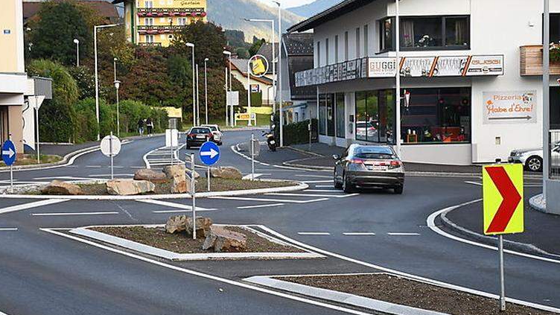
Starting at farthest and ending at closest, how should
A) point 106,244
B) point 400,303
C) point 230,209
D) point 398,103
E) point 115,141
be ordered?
point 398,103, point 115,141, point 230,209, point 106,244, point 400,303

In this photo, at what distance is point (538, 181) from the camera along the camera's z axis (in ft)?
120

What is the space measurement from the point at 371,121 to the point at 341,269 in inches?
1348

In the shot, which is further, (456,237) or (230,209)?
(230,209)

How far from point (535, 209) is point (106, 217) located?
10412mm

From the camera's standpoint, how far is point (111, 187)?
1088 inches

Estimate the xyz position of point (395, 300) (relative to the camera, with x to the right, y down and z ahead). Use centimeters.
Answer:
(139, 174, 1211)

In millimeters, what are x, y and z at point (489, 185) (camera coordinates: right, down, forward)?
(2301, 312, 11037)

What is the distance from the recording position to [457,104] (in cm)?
4578

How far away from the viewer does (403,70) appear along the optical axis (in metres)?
44.1

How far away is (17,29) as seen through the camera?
46232 mm

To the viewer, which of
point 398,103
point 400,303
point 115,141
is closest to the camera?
point 400,303

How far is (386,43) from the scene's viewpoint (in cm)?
4617

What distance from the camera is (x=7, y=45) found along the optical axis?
151 ft

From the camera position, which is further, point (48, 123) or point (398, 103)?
point (48, 123)

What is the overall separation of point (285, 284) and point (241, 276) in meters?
1.06

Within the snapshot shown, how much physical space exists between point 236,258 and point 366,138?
34158mm

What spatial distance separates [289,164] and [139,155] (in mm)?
11700

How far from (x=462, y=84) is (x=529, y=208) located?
69.3ft

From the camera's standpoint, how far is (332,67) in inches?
2043

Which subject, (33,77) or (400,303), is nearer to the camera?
(400,303)

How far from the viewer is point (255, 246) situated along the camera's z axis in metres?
17.5

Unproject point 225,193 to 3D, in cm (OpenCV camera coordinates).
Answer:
(-158, 105, 2866)
